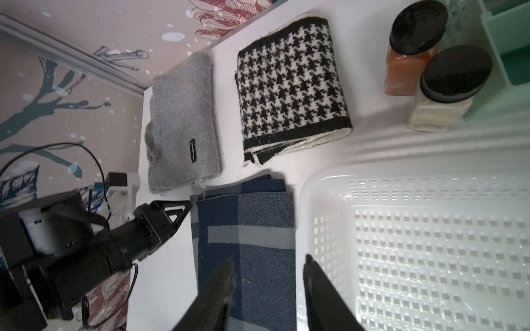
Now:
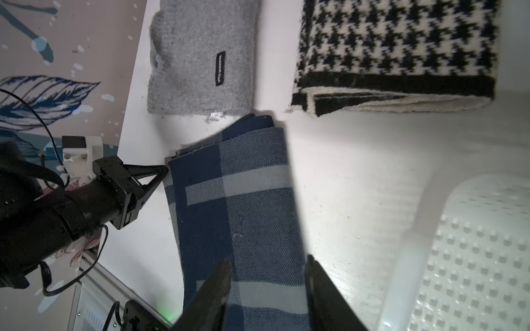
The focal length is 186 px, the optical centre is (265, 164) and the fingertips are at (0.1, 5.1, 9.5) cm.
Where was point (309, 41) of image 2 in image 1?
[242, 119]
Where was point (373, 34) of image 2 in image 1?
[275, 107]
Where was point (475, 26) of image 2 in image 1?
[323, 90]
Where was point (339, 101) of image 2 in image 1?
[269, 152]
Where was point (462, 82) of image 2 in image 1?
[328, 124]
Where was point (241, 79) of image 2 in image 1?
[208, 153]
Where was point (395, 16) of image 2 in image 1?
[283, 94]
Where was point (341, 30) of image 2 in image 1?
[257, 109]
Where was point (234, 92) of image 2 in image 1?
[204, 164]
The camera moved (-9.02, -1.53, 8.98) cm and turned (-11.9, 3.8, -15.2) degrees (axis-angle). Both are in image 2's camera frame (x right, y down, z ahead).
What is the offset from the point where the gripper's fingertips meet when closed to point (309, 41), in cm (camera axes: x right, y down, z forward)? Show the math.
Same point in image 1: (242, 119)
Lens distortion: small
Without the rotation = (242, 119) rotated by (11.9, -3.8, 15.2) degrees = (246, 68)
Disparity in x = 246 - 309 = -63 px
Pixels from centre = 246 - 265 = -19 px
Depth = (focal length * move right - pixels from centre * move ahead) / disparity = (186 * (-9.02) - (-19) * 8.98) / (-63) = (-1677.72 - (-170.62)) / (-63) = -1507.1 / (-63) = 23.9 cm
Right of the camera ≈ 5.8 cm
Down from the camera ≈ -14.7 cm
Offset = (right, down, depth) - fingertips = (5.8, -14.7, 23.9) - (0.1, 5.1, 9.5) = (5.7, -19.8, 14.4) cm
Between the fingers? no
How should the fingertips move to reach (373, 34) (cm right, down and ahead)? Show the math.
Same point in image 1: (275, 107)
Lens distortion: small
Without the rotation = (275, 107) rotated by (11.9, -3.8, 15.2) degrees = (284, 66)
Disparity in x = 284 - 373 = -89 px
Pixels from centre = 284 - 265 = 19 px
Depth = (focal length * move right - pixels from centre * move ahead) / disparity = (186 * (-9.02) - 19 * 8.98) / (-89) = (-1677.72 - 170.62) / (-89) = -1848.34 / (-89) = 20.8 cm
Right of the camera ≈ 12.2 cm
Down from the camera ≈ -13.5 cm
Offset = (right, down, depth) - fingertips = (12.2, -13.5, 20.8) - (0.1, 5.1, 9.5) = (12.1, -18.6, 11.3) cm
Between the fingers? no
